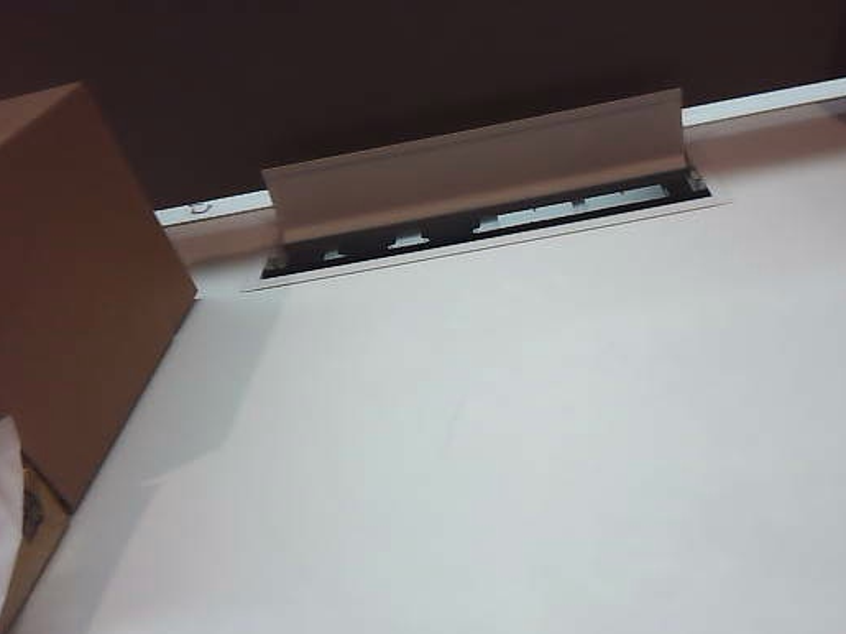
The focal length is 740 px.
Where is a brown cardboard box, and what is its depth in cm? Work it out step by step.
Position in the image: (81, 286)
Edges: (82, 89), (82, 495)
Span in the image = 495 − 89 = 406 px
True span ≈ 27.2 cm
Distance from the camera = focal length × true span ÷ span in the image = 740 × 27.2 ÷ 406 = 49.6 cm
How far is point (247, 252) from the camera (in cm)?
67.1
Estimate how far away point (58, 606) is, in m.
0.385
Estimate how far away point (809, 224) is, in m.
0.545
